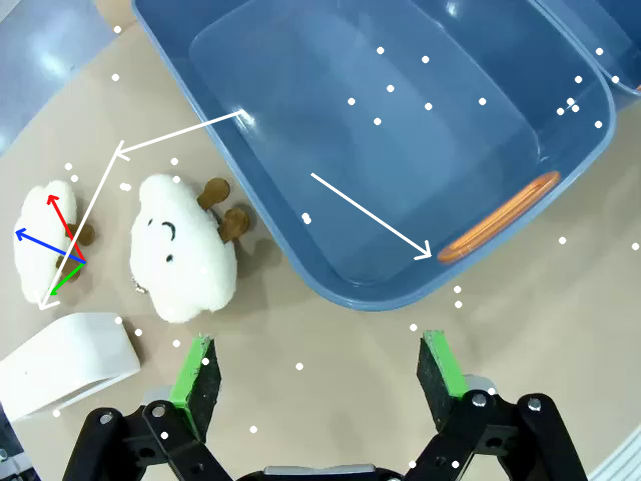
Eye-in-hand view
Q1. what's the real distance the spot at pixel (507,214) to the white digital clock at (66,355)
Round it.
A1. 27 centimeters

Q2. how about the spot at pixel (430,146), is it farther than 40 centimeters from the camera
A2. no

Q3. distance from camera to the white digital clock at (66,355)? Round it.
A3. 18 centimeters

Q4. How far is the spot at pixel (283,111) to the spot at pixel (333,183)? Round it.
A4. 7 centimeters

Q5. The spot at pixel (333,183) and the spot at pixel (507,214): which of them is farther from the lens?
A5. the spot at pixel (333,183)

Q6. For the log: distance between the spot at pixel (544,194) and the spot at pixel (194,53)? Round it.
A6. 28 centimeters

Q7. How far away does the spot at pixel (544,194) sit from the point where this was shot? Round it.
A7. 15 centimeters

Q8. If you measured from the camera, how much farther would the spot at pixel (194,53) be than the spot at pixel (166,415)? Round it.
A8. 18 centimeters

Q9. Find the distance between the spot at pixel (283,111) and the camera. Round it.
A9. 25 centimeters

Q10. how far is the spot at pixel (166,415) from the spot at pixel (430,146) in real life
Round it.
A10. 23 centimeters

